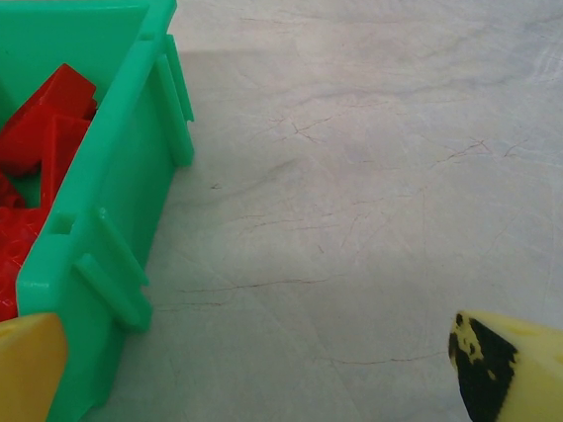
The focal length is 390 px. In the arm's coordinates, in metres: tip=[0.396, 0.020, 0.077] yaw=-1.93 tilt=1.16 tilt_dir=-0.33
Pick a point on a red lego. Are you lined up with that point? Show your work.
Red lego: pixel (66, 93)
Where the gripper would land if lowered straight down: (268, 395)
Error right in the picture ≈ -0.090 m
Error up in the picture ≈ 0.120 m
Picture right, in the arm's axes = (cos(yaw), sin(yaw)) = (cos(-1.93), sin(-1.93)) = (-0.352, -0.936)
Picture up, in the arm's axes = (-sin(yaw), cos(yaw)) = (0.936, -0.352)
Move = error right × picture right + error up × picture up = -0.090 × (-0.352, -0.936) + 0.120 × (0.936, -0.352) = (0.144, 0.042) m
Target = tip + move = (0.396, 0.020) + (0.144, 0.042) = (0.540, 0.062) m
Length of the move = √(0.144² + 0.042²) = 0.150 m
Lined up (within 0.02 m)? 0.150 ≥ 0.02, so no
